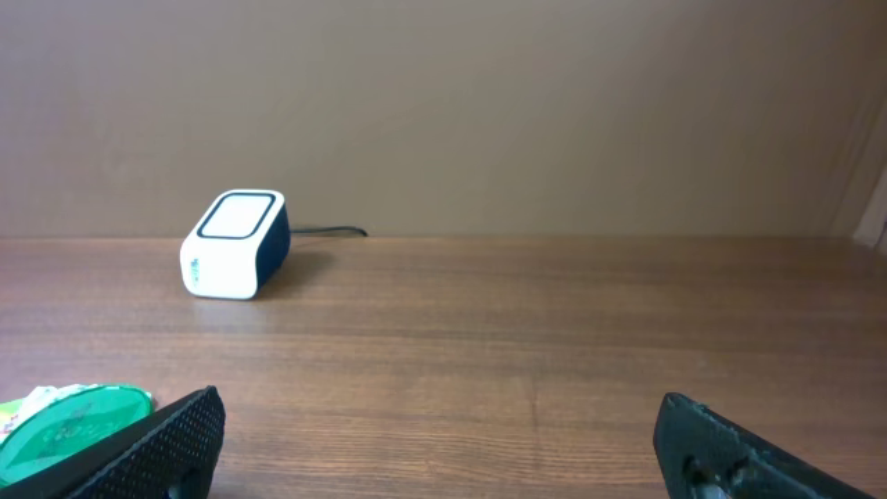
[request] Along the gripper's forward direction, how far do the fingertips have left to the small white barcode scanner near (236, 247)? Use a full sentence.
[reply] The fingertips would draw level with the small white barcode scanner near (236, 247) after a forward move of 36.2 centimetres.
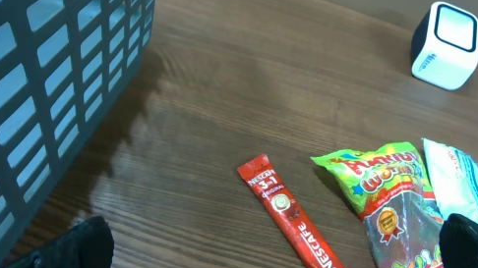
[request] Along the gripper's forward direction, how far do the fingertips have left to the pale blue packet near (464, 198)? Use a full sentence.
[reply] The fingertips would draw level with the pale blue packet near (464, 198) after a forward move of 18.7 centimetres.
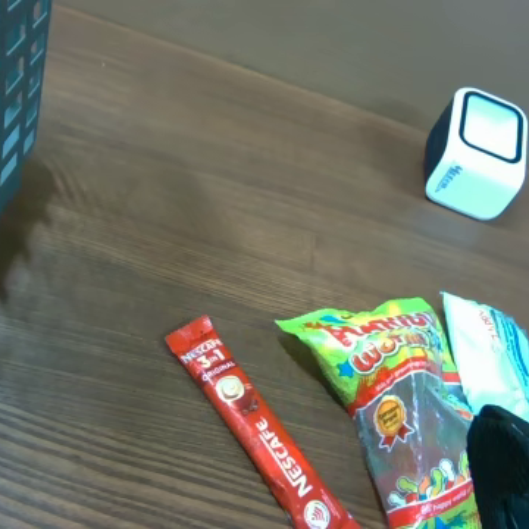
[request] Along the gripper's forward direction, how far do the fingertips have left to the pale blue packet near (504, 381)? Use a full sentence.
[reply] The fingertips would draw level with the pale blue packet near (504, 381) after a forward move of 19.5 centimetres.
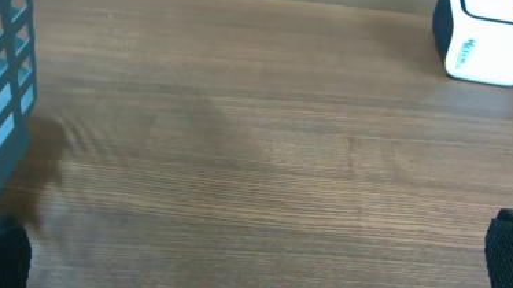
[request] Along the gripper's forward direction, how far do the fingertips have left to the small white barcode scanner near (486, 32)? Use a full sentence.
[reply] The fingertips would draw level with the small white barcode scanner near (486, 32) after a forward move of 35.7 centimetres.
